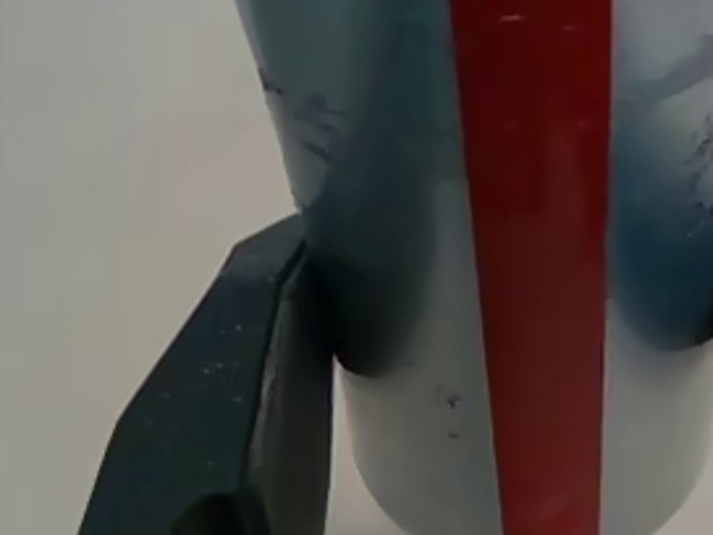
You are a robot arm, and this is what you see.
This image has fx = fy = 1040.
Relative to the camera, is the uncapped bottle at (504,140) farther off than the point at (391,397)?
Nope.

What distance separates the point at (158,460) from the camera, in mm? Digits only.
82

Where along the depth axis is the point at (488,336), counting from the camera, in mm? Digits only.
96

